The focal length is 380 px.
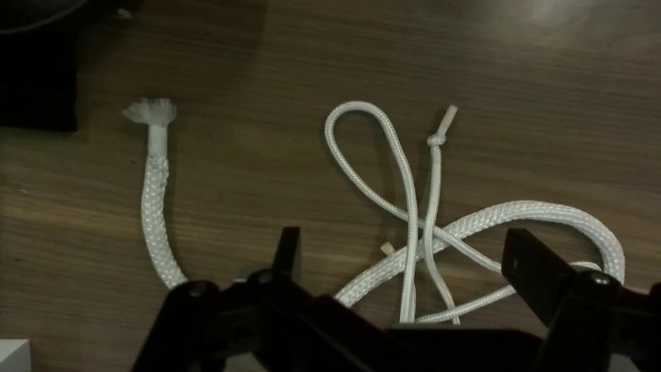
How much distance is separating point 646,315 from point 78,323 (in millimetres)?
333

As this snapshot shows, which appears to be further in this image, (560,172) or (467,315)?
(467,315)

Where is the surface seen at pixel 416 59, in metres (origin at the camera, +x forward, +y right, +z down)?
(0.258, 0.058, -0.088)

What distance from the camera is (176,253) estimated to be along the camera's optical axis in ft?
0.901

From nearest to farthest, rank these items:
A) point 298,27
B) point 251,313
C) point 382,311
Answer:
point 251,313 → point 298,27 → point 382,311

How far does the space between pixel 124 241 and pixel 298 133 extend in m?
0.147

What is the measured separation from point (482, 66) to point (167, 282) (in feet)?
0.876

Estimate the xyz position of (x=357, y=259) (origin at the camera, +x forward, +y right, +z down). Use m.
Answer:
(0.283, 0.018, 0.053)

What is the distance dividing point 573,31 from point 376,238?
0.650 feet

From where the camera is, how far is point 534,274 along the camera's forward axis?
136mm

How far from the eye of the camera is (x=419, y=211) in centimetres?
27.7

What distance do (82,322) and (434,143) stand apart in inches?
11.31

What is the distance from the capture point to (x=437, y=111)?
0.265 metres

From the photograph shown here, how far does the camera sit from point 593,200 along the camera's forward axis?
0.285m

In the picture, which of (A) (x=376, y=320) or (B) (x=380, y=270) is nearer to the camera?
(B) (x=380, y=270)

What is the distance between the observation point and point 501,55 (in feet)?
0.854

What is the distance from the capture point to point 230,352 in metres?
0.114

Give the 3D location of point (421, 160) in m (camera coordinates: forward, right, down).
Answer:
(0.270, 0.064, -0.020)

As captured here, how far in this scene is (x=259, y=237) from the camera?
0.904 feet

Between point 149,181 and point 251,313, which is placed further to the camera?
point 149,181

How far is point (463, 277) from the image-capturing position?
29.1cm

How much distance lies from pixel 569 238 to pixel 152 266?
312mm

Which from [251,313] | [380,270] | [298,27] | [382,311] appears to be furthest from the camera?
[382,311]
